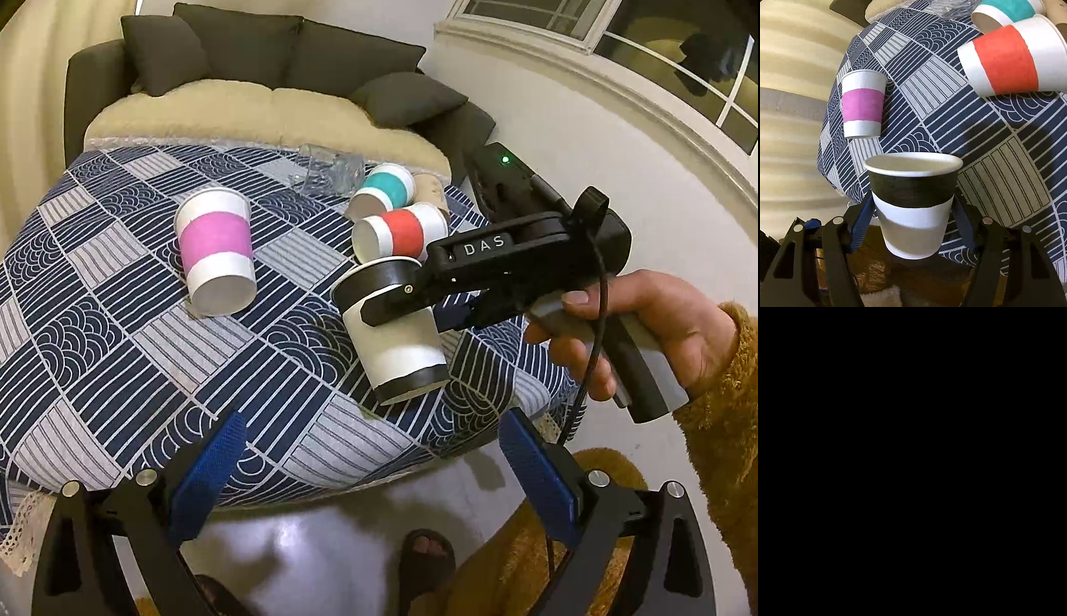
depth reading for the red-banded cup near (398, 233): 324 mm
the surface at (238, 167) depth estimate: 405 mm
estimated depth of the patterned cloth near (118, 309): 195 mm
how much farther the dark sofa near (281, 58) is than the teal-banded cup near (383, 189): 529 mm
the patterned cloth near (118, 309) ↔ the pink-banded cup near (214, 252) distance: 105 mm
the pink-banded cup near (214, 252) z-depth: 205 mm
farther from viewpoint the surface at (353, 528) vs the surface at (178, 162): the surface at (353, 528)
